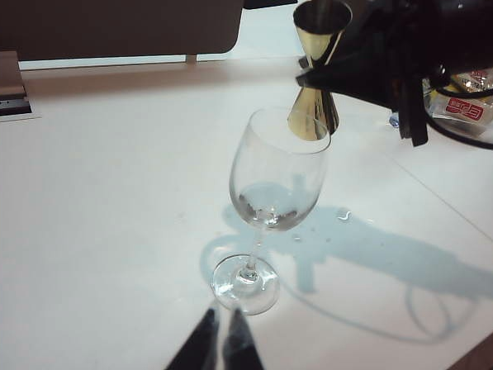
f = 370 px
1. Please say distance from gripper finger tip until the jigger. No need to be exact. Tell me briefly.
The distance separating the jigger from the fingertips is 25 cm.
